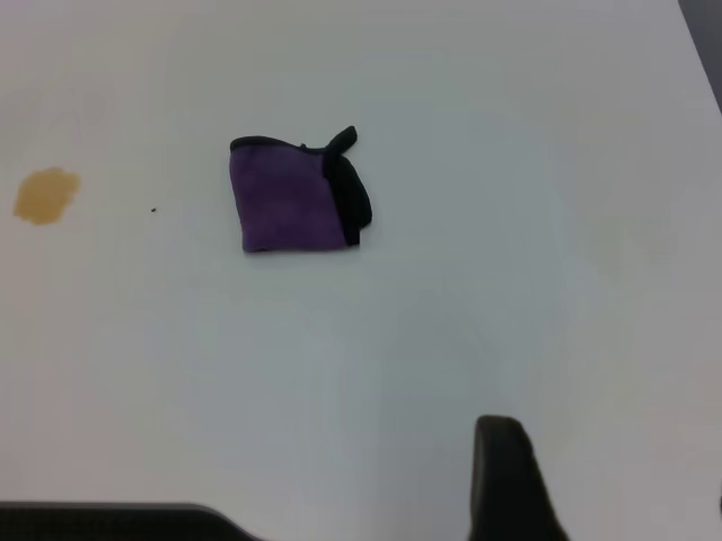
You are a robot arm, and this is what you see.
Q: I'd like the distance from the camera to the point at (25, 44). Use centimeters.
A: 68.7 centimeters
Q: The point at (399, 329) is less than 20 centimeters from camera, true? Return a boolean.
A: false
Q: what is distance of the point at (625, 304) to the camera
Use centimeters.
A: 53.2 centimeters
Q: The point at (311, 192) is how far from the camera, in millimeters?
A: 572 millimeters
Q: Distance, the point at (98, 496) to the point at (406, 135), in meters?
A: 0.387 meters
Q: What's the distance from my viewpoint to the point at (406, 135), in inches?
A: 24.6 inches
